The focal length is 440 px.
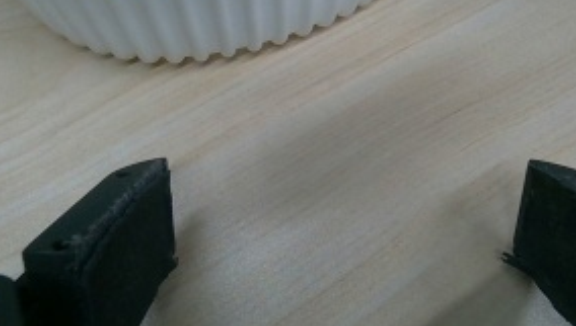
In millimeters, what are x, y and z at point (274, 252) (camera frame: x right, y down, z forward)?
(-3, 23, 114)

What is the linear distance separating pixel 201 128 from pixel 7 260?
6.2cm

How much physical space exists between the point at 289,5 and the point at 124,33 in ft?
0.163

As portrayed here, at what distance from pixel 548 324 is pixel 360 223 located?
51mm

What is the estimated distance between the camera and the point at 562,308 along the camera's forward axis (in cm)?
7.9

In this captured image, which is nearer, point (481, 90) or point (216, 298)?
point (216, 298)

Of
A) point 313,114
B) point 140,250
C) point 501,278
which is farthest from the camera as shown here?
point 313,114

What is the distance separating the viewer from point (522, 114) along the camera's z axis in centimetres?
12.7

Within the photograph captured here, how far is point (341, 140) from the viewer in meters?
0.127

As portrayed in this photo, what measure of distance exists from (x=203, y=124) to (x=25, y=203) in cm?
5.4

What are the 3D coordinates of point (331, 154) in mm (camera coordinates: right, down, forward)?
(13, -2, 125)

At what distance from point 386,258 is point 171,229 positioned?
0.054m

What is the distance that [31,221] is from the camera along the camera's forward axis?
12.3cm

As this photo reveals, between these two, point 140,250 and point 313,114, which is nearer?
point 140,250

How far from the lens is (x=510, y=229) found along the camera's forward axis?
0.113 meters

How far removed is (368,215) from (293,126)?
1.35 inches

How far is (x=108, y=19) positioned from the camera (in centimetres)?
12.9

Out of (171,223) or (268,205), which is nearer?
(171,223)

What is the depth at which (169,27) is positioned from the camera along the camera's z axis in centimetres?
12.9

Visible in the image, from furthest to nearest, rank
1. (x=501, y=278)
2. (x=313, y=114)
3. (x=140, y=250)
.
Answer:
(x=313, y=114), (x=501, y=278), (x=140, y=250)

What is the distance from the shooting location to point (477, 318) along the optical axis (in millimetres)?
104

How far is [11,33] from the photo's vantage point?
0.504ft

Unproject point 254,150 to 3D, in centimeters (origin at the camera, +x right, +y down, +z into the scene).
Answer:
(-1.0, -0.4, 12.8)
